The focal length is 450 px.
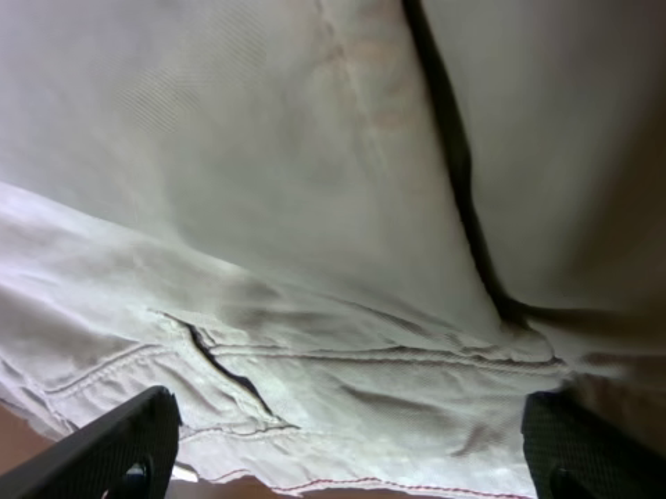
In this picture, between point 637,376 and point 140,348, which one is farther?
point 140,348

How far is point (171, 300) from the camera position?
0.14 meters

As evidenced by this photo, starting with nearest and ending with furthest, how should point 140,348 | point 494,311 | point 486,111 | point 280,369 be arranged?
point 486,111 < point 494,311 < point 280,369 < point 140,348

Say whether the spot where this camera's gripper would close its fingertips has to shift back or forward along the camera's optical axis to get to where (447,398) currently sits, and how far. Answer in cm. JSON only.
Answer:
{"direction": "forward", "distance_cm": 1.8}

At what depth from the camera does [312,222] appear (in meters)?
0.09

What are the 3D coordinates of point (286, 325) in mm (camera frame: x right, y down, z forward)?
(-12, 20, 121)

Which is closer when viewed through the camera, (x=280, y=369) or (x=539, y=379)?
(x=539, y=379)

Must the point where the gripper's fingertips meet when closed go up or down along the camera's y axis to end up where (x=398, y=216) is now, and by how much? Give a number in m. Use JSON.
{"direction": "up", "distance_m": 0.040}

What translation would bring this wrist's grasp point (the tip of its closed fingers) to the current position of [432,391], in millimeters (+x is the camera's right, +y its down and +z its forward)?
(22, 2, 19)

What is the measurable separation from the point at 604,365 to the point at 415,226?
44 mm

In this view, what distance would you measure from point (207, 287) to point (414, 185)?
0.248ft

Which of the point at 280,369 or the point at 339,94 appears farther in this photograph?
the point at 280,369

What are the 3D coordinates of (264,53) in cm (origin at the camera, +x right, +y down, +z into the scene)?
(-1.1, -3.1, 7.1)

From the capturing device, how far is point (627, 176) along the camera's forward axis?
0.06m

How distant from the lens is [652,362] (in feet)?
0.25

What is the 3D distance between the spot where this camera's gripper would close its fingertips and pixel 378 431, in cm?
5.1

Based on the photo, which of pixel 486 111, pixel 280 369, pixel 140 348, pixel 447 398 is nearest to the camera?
pixel 486 111

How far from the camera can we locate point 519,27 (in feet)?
0.17

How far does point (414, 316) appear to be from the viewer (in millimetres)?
98

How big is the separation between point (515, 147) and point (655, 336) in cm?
4.1

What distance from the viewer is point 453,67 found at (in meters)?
0.06

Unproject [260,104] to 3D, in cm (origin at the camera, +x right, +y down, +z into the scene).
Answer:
(-1.2, -2.5, 7.8)

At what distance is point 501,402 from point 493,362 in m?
0.01

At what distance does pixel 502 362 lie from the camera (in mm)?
96

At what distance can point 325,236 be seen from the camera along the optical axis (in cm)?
9.2

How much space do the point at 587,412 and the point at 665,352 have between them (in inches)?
0.65
